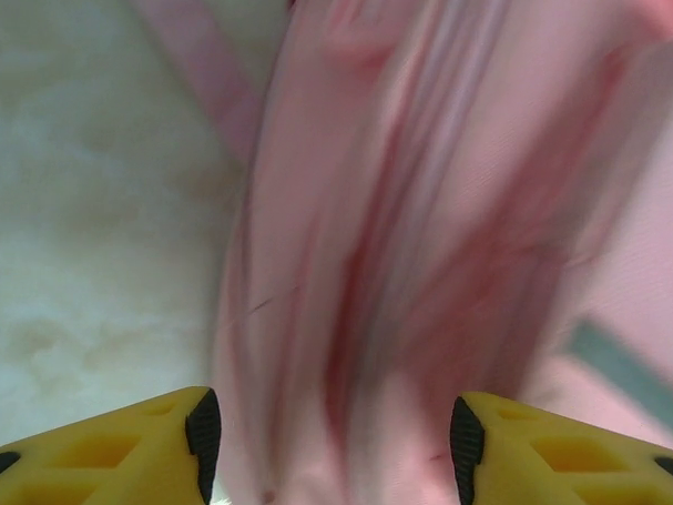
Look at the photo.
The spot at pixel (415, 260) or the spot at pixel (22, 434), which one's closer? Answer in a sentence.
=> Out of the spot at pixel (22, 434) and the spot at pixel (415, 260), closest to the camera is the spot at pixel (415, 260).
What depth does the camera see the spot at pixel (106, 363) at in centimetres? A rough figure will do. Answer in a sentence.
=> The spot at pixel (106, 363) lies at roughly 17 cm from the camera.
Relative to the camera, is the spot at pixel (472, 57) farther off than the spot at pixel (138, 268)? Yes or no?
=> no
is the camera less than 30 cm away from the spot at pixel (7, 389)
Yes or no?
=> yes
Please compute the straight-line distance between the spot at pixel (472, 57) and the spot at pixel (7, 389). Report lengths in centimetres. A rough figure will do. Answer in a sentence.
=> The segment joining the spot at pixel (472, 57) and the spot at pixel (7, 389) has a length of 19 cm.
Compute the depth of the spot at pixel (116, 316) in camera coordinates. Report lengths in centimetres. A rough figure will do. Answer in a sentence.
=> In camera coordinates, the spot at pixel (116, 316) has a depth of 17 cm.
